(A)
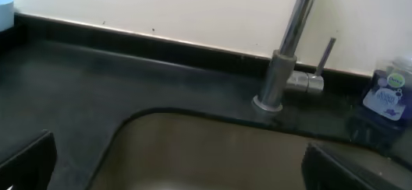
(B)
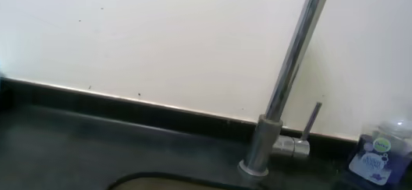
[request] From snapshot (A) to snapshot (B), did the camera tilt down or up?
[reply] up
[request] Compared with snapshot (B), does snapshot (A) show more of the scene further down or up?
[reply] down
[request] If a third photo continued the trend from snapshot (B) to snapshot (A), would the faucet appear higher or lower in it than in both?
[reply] higher
